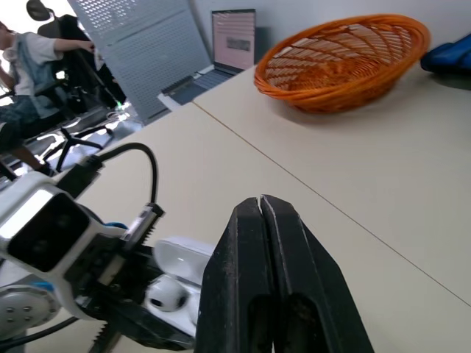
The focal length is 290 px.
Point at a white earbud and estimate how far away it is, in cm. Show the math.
Position in the image: (167, 294)
Endpoints: (153, 283), (181, 307)
Size in pixels = √((181 − 153)² + (307 − 283)²) = 37 px
Physical size ≈ 1.9 cm
Distance from the camera = focal length × physical size ÷ size in pixels = 290 × 1.9 ÷ 37 = 14.9 cm
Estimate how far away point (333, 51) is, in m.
0.641
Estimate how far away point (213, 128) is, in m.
0.610
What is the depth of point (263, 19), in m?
1.070
